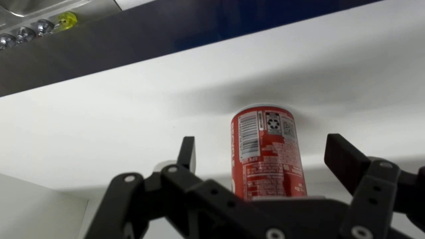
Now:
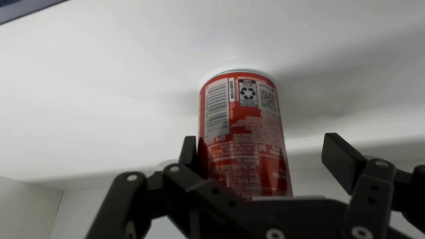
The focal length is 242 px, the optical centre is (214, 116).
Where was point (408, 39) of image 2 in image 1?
[400, 85]
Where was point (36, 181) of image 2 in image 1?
[66, 190]
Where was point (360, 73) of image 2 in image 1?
[363, 108]
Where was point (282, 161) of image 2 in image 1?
[301, 178]
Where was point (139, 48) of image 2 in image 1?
[191, 88]
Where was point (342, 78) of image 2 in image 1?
[348, 111]
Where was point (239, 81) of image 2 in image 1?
[266, 114]
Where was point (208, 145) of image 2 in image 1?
[243, 164]
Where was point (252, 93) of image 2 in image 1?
[277, 124]
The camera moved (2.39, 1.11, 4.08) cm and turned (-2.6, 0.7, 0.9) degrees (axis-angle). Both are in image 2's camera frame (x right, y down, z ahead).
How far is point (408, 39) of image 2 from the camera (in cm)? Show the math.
In image 1: (400, 85)
Lens distortion: small
Without the rotation = (400, 85) rotated by (2.6, -0.7, -0.9) degrees = (396, 71)
Parallax in y = 71 - 39 = 32 px
Pixels from centre = 71 - 116 = -45 px
Depth = (focal length * move down - pixels from centre * move ahead) / parallax = (242 * 1.11 - (-45) * 4.08) / 32 = (268.62 - (-183.6)) / 32 = 452.22 / 32 = 14.1 cm
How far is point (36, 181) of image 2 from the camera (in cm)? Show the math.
In image 1: (66, 190)
Lens distortion: small
Without the rotation = (66, 190) rotated by (2.6, -0.7, -0.9) degrees = (65, 181)
Parallax in x = 65 - 36 = 29 px
Pixels from centre = 65 - 214 = -149 px
Depth = (focal length * move right - pixels from centre * move ahead) / parallax = (242 * 2.39 - (-149) * 4.08) / 29 = (578.38 - (-607.92)) / 29 = 1186.3 / 29 = 40.9 cm
